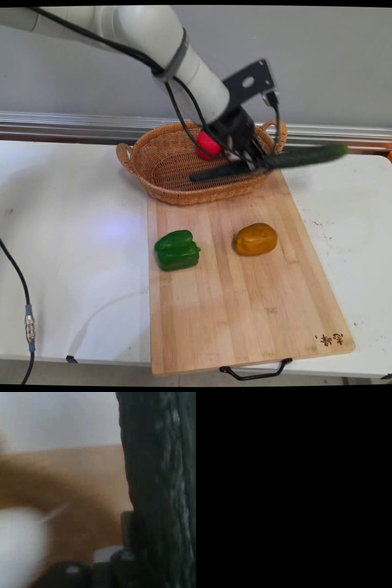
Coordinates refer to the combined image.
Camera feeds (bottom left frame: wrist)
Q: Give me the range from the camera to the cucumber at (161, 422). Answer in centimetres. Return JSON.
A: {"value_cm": 15.3}
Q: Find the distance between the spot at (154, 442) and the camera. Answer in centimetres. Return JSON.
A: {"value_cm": 15.4}
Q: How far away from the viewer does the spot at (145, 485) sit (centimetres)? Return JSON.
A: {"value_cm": 15.8}
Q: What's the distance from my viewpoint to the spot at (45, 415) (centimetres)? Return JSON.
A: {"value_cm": 39.4}
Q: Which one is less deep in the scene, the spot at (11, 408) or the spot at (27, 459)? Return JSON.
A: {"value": "spot at (27, 459)"}
